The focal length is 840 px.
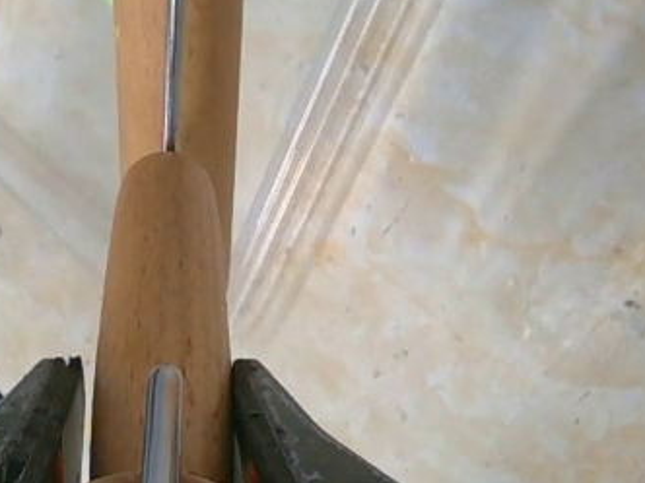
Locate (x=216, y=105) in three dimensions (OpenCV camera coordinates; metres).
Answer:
(-0.024, -0.030, 0.185)

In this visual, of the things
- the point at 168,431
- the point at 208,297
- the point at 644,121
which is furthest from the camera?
the point at 644,121

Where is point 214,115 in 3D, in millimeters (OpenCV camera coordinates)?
(-24, -28, 186)

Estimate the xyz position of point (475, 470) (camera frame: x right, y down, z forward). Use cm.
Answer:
(5.3, 8.2, 31.3)

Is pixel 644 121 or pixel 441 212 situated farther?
pixel 441 212

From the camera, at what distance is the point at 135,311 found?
135 millimetres

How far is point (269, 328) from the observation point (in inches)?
14.03

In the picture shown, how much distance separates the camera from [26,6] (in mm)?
421

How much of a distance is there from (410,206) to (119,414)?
212 millimetres

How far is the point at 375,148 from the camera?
1.045 ft

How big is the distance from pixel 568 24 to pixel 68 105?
0.242 meters

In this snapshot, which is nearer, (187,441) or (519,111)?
(187,441)

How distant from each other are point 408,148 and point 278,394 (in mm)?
199

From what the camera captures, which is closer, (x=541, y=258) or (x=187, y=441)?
(x=187, y=441)

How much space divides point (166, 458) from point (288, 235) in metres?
0.256

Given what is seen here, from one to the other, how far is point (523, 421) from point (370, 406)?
0.060m

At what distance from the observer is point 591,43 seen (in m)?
0.274

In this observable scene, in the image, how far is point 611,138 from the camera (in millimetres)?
274

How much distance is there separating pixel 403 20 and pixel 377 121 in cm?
3.6

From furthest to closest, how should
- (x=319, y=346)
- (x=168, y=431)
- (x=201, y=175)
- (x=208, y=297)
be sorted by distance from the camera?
(x=319, y=346) → (x=201, y=175) → (x=208, y=297) → (x=168, y=431)

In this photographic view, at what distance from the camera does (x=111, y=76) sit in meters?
0.391

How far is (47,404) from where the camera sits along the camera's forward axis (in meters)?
0.117

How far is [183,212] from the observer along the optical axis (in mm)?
154
